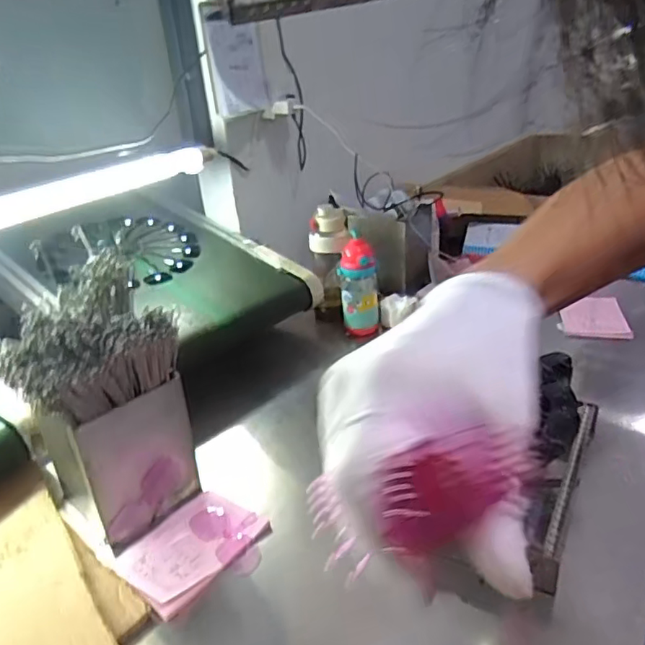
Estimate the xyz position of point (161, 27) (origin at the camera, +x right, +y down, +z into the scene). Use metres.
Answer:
(-0.285, -0.523, 1.004)

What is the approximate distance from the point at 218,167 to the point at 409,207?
17.84 inches

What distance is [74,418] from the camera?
65.5 cm

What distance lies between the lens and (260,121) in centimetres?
130.7

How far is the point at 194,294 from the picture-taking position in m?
1.115

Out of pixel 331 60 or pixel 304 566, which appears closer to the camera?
pixel 304 566

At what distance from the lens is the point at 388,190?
1.396 metres

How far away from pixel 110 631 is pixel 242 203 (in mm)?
992

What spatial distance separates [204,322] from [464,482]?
0.905 metres

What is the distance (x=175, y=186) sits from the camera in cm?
131.4

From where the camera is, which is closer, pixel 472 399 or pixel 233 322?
pixel 472 399

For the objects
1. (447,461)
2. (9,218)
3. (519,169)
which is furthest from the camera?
(519,169)

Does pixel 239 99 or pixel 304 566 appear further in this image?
pixel 239 99

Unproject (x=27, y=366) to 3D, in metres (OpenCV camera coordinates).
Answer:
(-0.312, 0.047, 0.597)

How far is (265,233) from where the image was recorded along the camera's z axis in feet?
4.863

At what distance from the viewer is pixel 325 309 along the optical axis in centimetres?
129.9

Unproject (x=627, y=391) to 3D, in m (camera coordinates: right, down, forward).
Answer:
(1.063, 0.240, 1.972)

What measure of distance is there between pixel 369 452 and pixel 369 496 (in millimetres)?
16

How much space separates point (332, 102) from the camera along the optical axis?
4.663ft

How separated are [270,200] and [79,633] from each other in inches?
41.61

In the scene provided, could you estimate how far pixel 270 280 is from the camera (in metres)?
1.225

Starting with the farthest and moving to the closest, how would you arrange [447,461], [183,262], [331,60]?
[331,60] → [183,262] → [447,461]

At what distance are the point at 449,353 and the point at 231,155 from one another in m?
1.179
